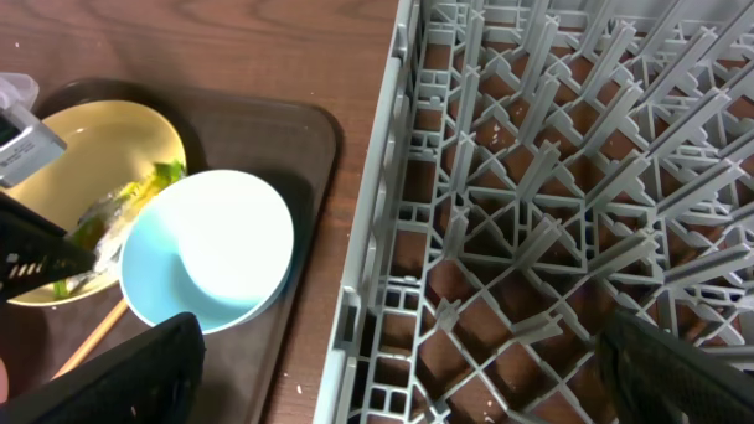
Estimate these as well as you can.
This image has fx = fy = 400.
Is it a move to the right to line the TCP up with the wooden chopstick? Nope
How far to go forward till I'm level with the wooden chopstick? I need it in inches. 6.4 in
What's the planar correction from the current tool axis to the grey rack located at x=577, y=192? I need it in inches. Right by 5.6 in, down by 2.2 in
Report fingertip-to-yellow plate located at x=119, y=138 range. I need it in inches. 15.2 in
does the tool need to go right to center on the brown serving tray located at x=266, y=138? Nope
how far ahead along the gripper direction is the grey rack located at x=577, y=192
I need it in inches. 8.5 in
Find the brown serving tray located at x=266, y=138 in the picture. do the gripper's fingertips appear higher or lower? Lower
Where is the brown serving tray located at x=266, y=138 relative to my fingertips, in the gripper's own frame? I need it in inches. Left by 4.7 in, down by 1.2 in, forward by 11.3 in
